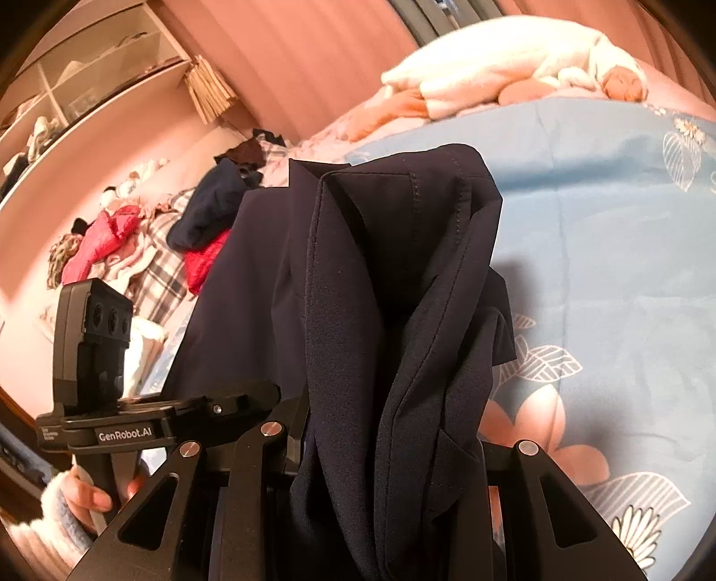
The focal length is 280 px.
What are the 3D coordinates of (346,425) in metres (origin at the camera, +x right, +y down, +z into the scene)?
(-0.003, 0.032, 0.069)

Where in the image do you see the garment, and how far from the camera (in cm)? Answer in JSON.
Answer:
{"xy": [402, 291], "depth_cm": 9.2}

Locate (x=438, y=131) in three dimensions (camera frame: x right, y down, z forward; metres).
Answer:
(0.107, -0.229, 0.293)

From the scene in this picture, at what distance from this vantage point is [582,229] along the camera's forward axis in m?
0.176

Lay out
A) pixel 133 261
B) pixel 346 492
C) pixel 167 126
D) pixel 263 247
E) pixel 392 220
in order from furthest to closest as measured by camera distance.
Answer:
1. pixel 167 126
2. pixel 133 261
3. pixel 263 247
4. pixel 392 220
5. pixel 346 492

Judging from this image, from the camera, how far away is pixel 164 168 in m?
0.963

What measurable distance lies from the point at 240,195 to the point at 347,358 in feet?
1.946

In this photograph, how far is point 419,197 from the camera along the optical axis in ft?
0.278

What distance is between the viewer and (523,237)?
0.707 feet

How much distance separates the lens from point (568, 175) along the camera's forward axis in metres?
0.202

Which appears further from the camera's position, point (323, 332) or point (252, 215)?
point (252, 215)

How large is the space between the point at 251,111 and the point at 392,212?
1599 mm

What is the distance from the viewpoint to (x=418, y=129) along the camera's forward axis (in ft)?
1.049

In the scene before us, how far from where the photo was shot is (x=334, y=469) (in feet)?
0.212

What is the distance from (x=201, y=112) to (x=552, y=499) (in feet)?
5.980

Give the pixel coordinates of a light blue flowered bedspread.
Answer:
(627, 267)

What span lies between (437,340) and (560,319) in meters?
0.143

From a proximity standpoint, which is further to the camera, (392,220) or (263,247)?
(263,247)

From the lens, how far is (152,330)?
0.573 meters
